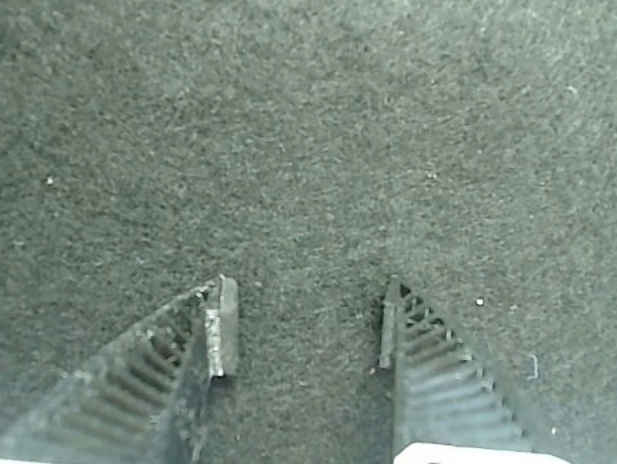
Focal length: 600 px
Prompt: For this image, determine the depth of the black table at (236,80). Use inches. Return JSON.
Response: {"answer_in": 5.5}

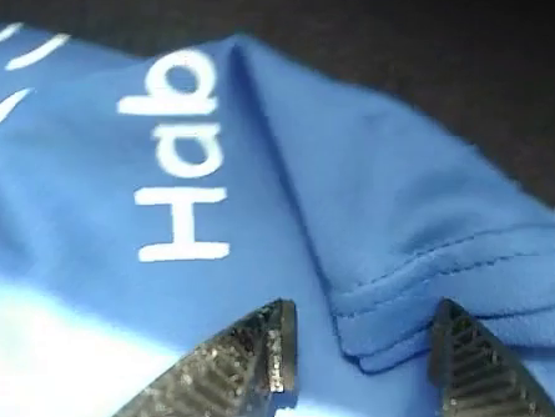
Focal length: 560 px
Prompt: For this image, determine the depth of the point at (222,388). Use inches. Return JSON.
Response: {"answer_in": 4.0}

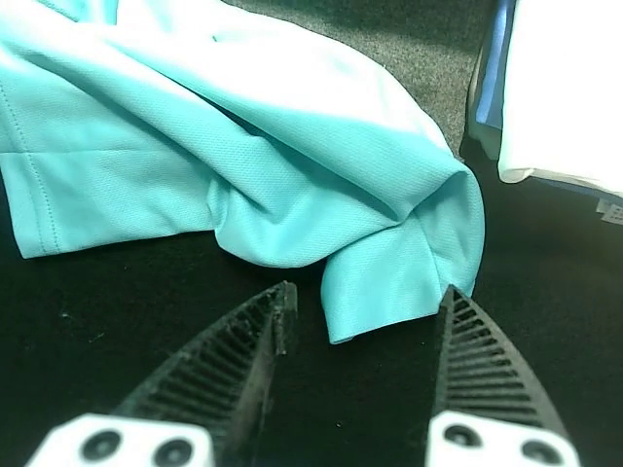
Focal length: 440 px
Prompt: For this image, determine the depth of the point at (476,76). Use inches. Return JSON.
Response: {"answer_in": 9.6}

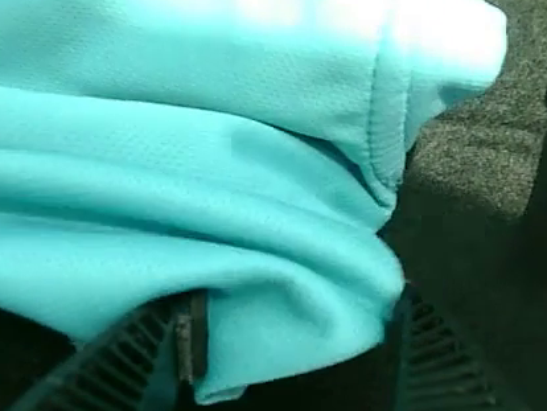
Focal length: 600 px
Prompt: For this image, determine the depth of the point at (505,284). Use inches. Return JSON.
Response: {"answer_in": 7.7}

